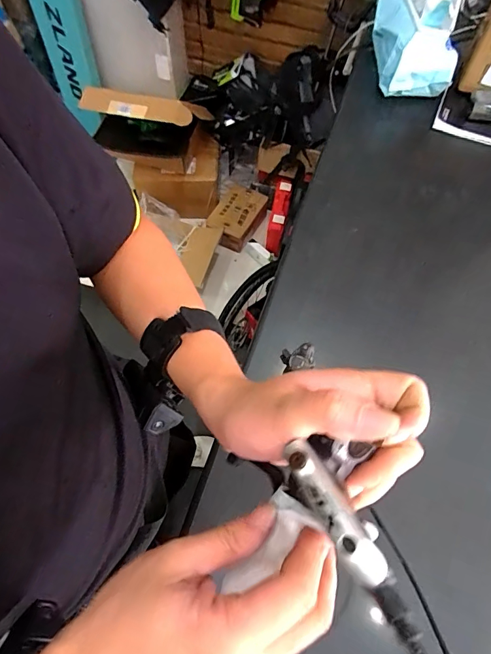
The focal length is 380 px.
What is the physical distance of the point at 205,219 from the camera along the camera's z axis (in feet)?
5.458

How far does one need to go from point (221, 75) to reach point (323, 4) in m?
0.421

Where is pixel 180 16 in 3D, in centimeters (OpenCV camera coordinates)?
(-24.6, -110.9, 152.7)

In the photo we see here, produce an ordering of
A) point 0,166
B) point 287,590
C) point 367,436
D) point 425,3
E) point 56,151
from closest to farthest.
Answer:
point 287,590 → point 367,436 → point 0,166 → point 56,151 → point 425,3

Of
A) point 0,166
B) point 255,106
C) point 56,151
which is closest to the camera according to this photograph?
point 0,166

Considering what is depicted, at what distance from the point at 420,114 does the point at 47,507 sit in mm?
945

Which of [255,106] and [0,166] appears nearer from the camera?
[0,166]

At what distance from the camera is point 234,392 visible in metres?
0.243

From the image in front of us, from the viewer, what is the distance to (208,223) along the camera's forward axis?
5.498ft

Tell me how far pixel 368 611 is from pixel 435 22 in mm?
937

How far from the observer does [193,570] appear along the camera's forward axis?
18.6 centimetres

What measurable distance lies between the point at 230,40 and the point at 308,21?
0.311m

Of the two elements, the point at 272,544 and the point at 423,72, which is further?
the point at 423,72

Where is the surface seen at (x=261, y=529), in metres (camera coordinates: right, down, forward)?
(0.008, 0.111, 0.199)

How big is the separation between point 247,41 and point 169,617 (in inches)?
73.21

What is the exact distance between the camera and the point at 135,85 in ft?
5.135

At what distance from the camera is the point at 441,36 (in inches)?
28.93

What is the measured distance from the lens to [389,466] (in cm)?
21.3

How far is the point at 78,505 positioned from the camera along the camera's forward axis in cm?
27.0

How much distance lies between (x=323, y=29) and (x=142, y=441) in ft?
4.954

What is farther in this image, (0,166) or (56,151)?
(56,151)

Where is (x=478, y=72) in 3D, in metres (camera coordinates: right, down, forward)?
(0.406, -0.439, 0.764)

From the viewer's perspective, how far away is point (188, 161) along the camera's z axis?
156.4 centimetres
